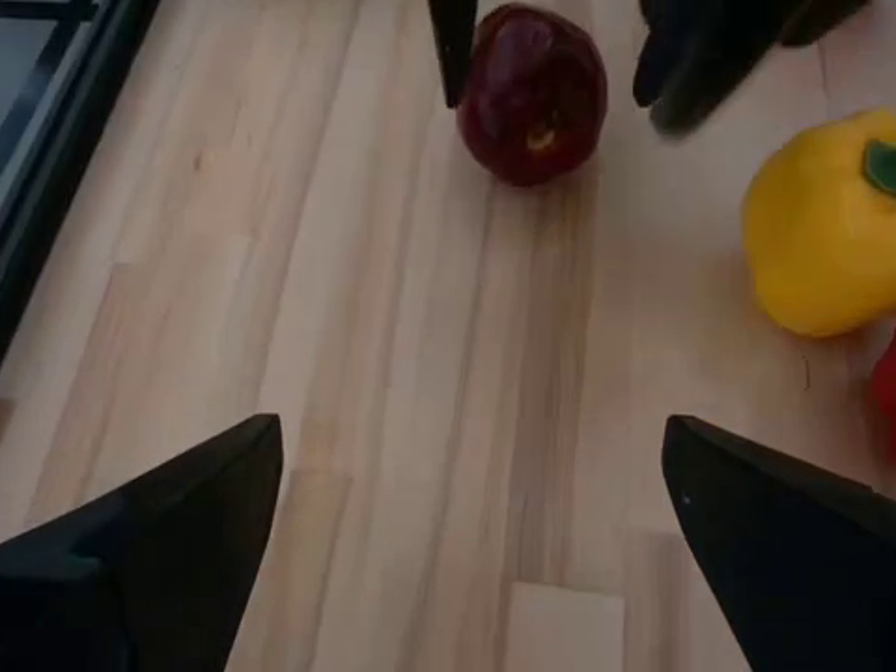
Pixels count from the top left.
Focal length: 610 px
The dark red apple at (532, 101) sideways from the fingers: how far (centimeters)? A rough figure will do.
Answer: 3 to the right
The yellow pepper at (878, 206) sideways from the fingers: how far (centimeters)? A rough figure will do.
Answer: 14 to the right
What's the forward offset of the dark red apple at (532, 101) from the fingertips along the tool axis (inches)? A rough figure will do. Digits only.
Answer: 7
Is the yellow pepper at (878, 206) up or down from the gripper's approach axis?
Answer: up
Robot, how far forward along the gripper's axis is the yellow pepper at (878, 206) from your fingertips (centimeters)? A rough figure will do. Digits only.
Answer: 10
